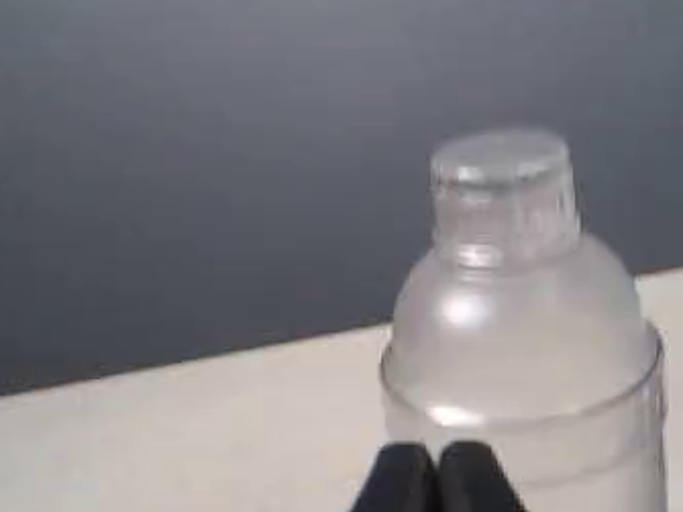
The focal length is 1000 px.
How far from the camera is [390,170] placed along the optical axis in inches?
39.15

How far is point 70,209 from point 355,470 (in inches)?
21.38

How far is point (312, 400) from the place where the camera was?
63.8 centimetres

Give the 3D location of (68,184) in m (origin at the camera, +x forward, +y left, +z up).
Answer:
(0.988, 0.260, 0.068)

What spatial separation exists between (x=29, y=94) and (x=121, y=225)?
0.483ft

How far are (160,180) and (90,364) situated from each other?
21.6cm

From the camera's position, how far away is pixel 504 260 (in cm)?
26.8

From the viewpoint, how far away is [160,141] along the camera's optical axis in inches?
38.40

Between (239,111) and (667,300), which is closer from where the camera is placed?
(667,300)

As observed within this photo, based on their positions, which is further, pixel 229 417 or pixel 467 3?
pixel 467 3

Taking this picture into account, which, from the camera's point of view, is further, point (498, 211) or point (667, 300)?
point (667, 300)

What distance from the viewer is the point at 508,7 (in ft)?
3.072

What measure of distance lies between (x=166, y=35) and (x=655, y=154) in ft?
1.609

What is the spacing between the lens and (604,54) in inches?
37.62

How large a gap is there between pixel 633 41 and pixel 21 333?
67.4 centimetres

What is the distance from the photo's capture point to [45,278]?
102.6 centimetres

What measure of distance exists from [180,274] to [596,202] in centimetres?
43.0

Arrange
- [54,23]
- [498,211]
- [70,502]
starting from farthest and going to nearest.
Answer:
[54,23] → [70,502] → [498,211]

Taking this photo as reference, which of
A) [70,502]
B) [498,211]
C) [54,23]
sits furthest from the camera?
[54,23]

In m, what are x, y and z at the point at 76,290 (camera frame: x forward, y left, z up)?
(1.032, 0.263, -0.035)

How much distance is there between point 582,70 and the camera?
0.961 m

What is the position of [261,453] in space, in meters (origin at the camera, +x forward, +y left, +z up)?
(0.590, 0.046, -0.115)

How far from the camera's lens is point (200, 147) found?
979 millimetres
